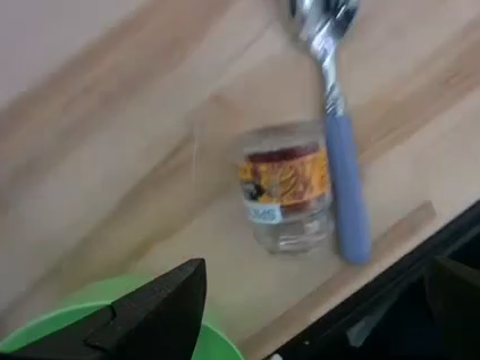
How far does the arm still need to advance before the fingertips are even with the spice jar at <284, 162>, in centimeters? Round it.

6 cm

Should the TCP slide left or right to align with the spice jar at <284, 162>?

Left

